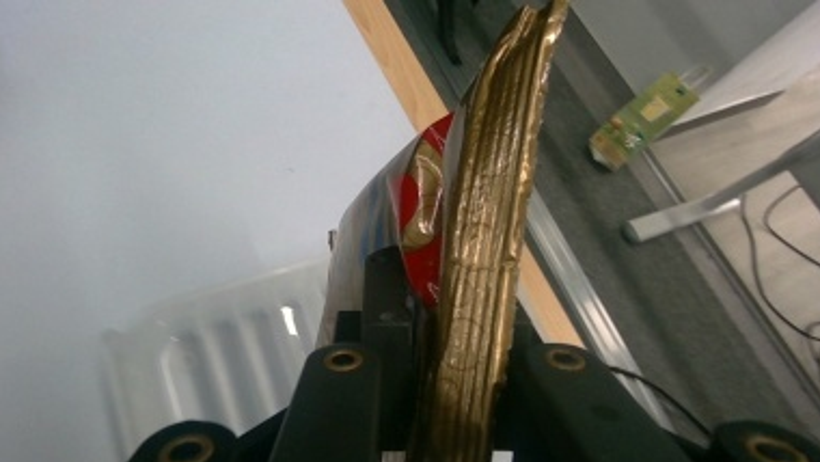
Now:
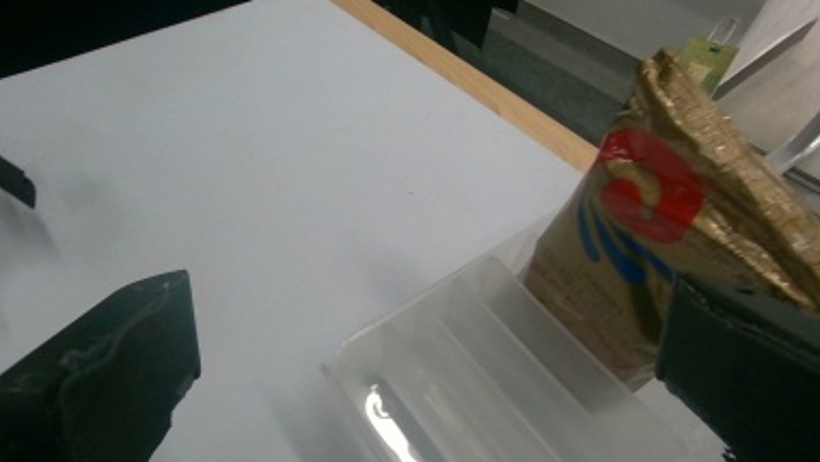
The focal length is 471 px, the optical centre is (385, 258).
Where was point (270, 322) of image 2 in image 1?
[114, 256]
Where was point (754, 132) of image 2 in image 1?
[685, 178]
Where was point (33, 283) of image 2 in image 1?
out of view
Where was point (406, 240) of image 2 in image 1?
[269, 215]
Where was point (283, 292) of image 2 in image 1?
[136, 231]
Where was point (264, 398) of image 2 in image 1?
[84, 323]
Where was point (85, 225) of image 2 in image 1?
out of view
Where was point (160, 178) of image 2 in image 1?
[50, 73]
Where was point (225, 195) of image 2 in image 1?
[112, 114]
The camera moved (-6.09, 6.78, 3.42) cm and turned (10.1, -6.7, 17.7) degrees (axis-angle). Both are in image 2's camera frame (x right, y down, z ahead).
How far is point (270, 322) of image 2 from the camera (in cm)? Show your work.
In image 1: (114, 256)
Lens distortion: small
With the camera's turn undone = (114, 256) rotated by (-10.1, 6.7, -17.7) degrees = (200, 409)
Disparity in y = 409 - 322 = 87 px
Pixels from centre = 409 - 258 = 151 px
Depth = (focal length * move down - pixels from centre * move ahead) / disparity = (471 * 6.78 - 151 * 3.42) / 87 = (3193.38 - 516.42) / 87 = 2676.96 / 87 = 30.8 cm
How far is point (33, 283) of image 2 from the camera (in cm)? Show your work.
In image 1: out of view, so can't triangulate
Depth by eye ≈ 31.9 cm
